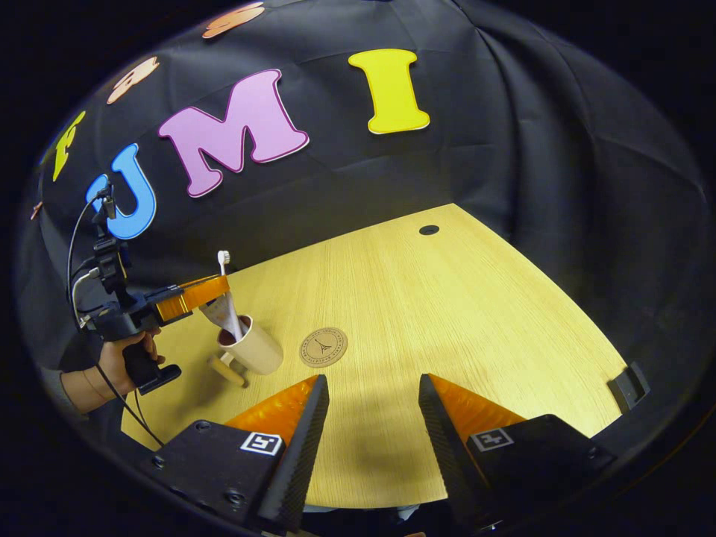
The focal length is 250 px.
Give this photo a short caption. Hand-held gripper reaching into a cup
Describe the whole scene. A light wooden table stands in front of black fabric decorated with large colourful letters. On the left of the table, a hand-held gripper reaches to a cream mug with a toothbrush in it, and a round brown coaster lies nearby. Two black and orange gripper fingers with printed markers are at the bottom of the view.
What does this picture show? A person's hand holds a gripper with orange fingers at a cup containing a toothbrush on a wooden table, while another gripper's jaws are open in the foreground.
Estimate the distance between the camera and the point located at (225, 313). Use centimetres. 33.2
